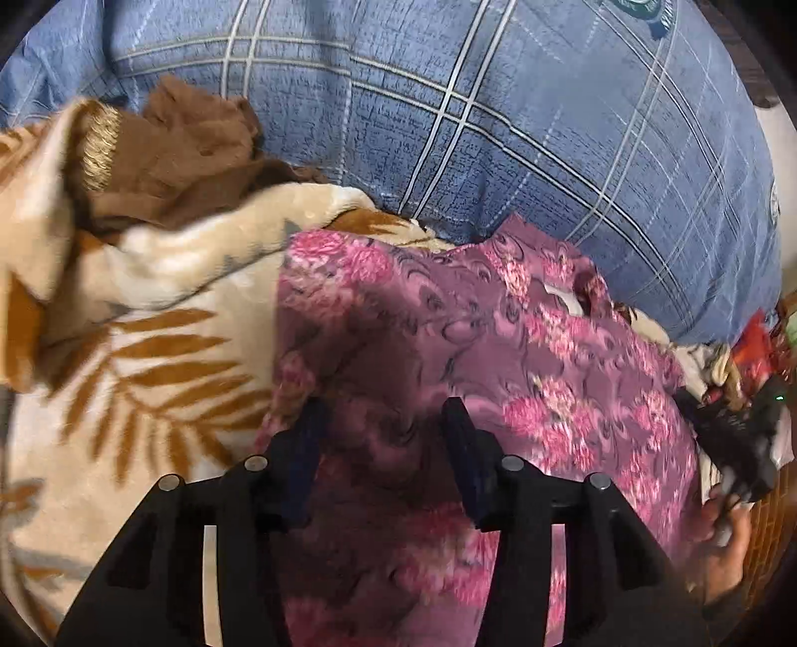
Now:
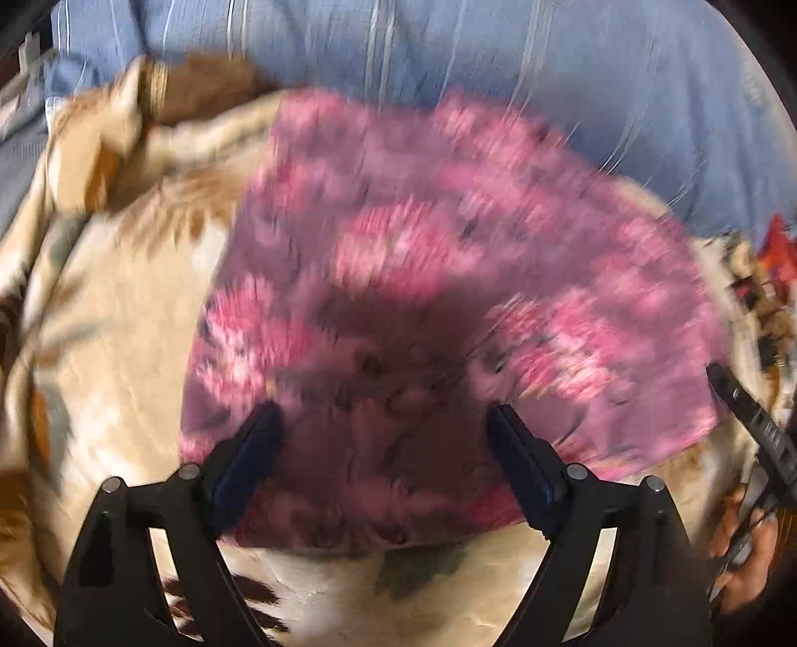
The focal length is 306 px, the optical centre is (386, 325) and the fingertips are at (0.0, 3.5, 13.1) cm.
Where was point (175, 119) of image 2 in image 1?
[123, 220]
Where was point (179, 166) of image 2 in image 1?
[131, 309]
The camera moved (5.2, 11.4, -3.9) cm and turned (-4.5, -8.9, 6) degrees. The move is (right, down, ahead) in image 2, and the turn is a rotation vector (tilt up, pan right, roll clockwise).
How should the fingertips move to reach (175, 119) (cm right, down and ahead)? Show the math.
In image 1: (123, 220)
Lens distortion: too large to triangulate
Estimated depth ≈ 16.1 cm
Right of the camera ≈ -17.1 cm
Down from the camera ≈ -16.8 cm
From the fingertips = (right, down, depth) - fingertips = (-17.1, -16.8, 16.1) - (0.0, 3.5, 13.1) = (-17.1, -20.3, 3.0) cm
Between the fingers? no
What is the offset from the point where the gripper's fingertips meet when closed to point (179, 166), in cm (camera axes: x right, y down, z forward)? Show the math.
In image 1: (131, 309)
Lens distortion: too large to triangulate
Estimated depth ≈ 17.1 cm
Right of the camera ≈ -15.9 cm
Down from the camera ≈ -12.2 cm
From the fingertips = (right, down, depth) - fingertips = (-15.9, -12.2, 17.1) - (0.0, 3.5, 13.1) = (-15.9, -15.7, 4.0) cm
Between the fingers? no
